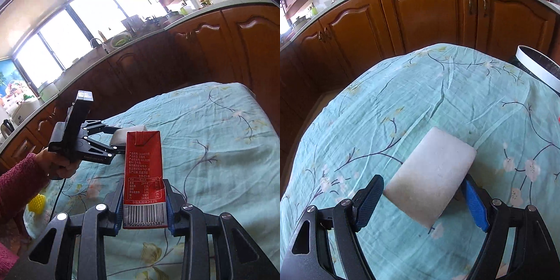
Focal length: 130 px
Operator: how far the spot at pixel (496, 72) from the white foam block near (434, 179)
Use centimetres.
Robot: About 23.0 centimetres.
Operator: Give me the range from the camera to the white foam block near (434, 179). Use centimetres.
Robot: 10.0 centimetres or so.
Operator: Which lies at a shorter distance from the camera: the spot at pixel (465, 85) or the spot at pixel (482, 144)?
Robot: The spot at pixel (482, 144) sits closer.
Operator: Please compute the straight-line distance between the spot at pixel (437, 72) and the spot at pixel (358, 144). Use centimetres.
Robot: They're about 17.5 centimetres apart.
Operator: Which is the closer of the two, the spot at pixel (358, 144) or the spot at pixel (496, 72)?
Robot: The spot at pixel (358, 144) is nearer the lens.
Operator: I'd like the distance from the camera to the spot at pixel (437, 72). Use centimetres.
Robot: That's 21.2 centimetres.
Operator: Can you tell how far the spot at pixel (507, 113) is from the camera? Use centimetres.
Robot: Roughly 15.3 centimetres from the viewpoint.
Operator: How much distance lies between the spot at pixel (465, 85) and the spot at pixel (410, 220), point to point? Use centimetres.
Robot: 19.7 centimetres
